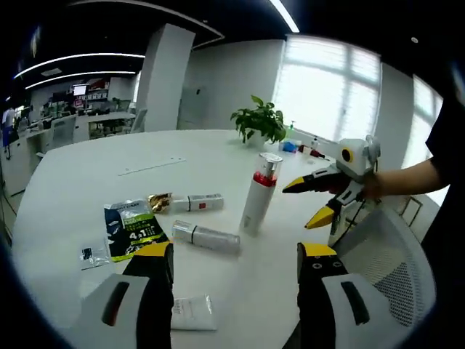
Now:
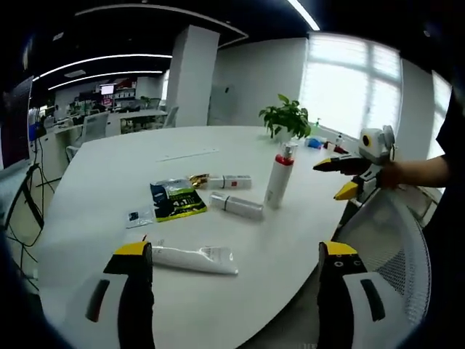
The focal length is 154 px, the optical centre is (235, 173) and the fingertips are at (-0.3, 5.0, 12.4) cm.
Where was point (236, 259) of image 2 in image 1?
[214, 309]
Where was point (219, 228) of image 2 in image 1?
[186, 269]
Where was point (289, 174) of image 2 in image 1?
[271, 196]
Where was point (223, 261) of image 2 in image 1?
[197, 315]
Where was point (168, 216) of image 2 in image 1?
[124, 254]
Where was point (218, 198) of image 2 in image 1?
[183, 229]
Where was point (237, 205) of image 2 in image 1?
[206, 238]
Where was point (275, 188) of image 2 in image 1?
[253, 213]
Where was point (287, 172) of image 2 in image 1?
[268, 194]
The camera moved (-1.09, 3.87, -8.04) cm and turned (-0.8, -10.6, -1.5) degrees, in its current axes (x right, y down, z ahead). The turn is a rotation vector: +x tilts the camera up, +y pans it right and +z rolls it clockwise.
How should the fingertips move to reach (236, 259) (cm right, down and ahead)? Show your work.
Same point in image 1: (214, 309)
Lens distortion: too large to triangulate
Depth: about 23.5 cm
Right of the camera: about 0.2 cm
Down from the camera: about 14.8 cm
From the fingertips = (right, down, depth) - fingertips = (0.2, 14.8, 23.5) - (-0.3, 5.0, 12.4) = (0.5, 9.8, 11.1) cm
Between the fingers? no
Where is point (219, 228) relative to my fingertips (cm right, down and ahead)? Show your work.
Same point in image 1: (186, 269)
Lens distortion: too large to triangulate
Depth: about 29.8 cm
Right of the camera: about -3.3 cm
Down from the camera: about 11.1 cm
From the fingertips = (right, down, depth) - fingertips = (-3.3, 11.1, 29.8) - (-0.3, 5.0, 12.4) = (-3.0, 6.1, 17.4) cm
Between the fingers? no
